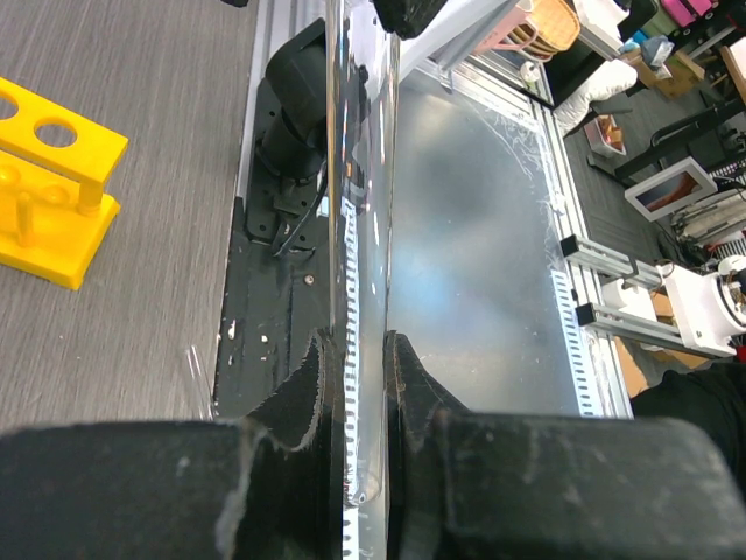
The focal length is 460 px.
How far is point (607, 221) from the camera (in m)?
2.879
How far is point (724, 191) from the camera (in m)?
3.192
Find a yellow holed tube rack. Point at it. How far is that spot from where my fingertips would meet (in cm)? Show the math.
Where the fingertips would meet: pixel (363, 338), depth ≈ 14.9 cm
Yellow holed tube rack: pixel (58, 212), depth ≈ 32.6 cm
Ahead = object depth - fingertip depth = 32.6 - 14.9 = 17.7 cm
Right of the fingertips ≈ -22.4 cm
Down from the fingertips ≈ -6.8 cm
Total distance = √(ahead² + right² + down²) = √(17.7² + (-22.4)² + (-6.8)²) = 29.3 cm
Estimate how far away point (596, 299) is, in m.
0.718
